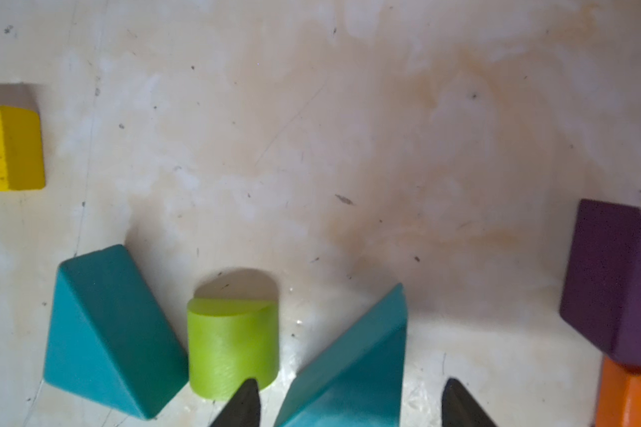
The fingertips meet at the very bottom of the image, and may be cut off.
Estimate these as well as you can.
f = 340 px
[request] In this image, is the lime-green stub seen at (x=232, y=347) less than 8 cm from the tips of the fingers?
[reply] Yes.
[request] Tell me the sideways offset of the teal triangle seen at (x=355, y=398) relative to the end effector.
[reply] Right 0.3 cm.
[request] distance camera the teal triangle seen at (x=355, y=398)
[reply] 10.6 cm.
